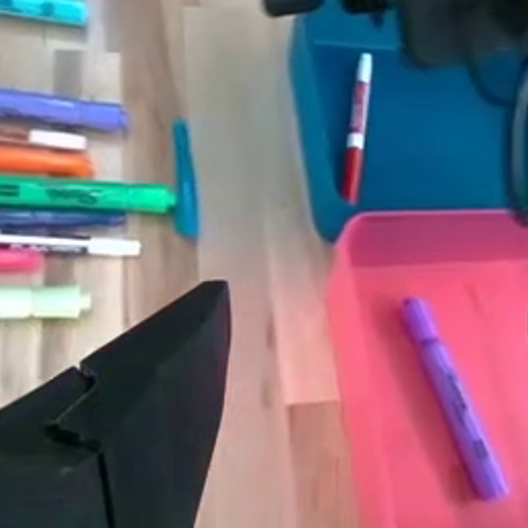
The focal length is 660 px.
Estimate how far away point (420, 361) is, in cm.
41.0
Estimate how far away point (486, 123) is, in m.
0.522
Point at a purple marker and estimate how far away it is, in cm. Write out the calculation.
Location: (449, 400)
Edge pixels: (412, 298), (494, 498)
Size in the image = √((494 − 412)² + (498 − 298)²) = 216 px
Real size ≈ 12.2 cm
Distance from the camera = focal length × real size ÷ size in the image = 660 × 12.2 ÷ 216 = 37.3 cm
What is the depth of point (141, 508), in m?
0.069
